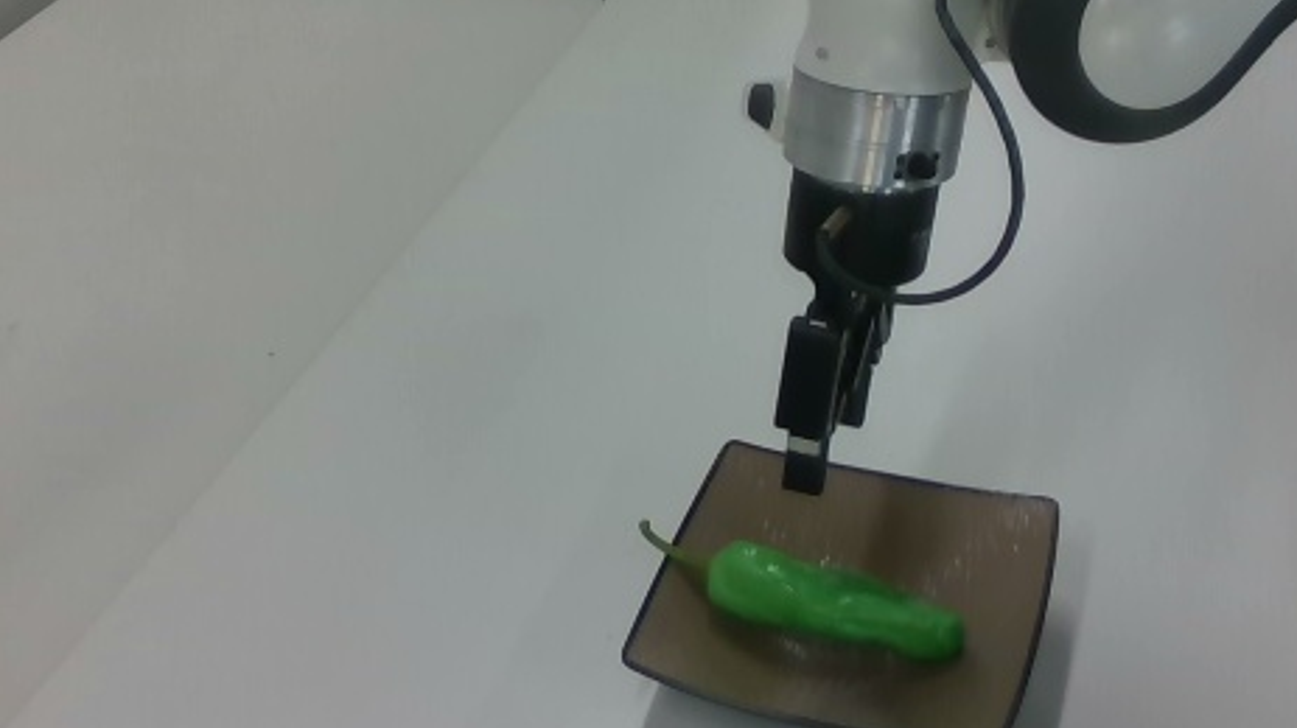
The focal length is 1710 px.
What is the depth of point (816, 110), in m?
0.83
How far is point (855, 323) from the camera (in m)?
0.87
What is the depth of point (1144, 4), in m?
0.70
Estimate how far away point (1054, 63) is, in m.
0.72
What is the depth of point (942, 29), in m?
0.80
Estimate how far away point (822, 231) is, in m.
0.85
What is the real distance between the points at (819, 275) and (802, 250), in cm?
1.6
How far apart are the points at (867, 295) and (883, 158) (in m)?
0.09
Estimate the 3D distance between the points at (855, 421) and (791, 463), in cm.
10.2
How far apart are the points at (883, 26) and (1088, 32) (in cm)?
11.3
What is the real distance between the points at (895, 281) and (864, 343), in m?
0.04
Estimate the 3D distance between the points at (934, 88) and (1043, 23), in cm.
9.2
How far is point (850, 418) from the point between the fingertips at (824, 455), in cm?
4.4
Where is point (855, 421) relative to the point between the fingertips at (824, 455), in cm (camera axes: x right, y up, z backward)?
2.2, 1.8, -3.4
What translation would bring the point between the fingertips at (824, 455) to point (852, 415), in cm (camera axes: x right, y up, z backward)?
2.1, 2.1, -3.3
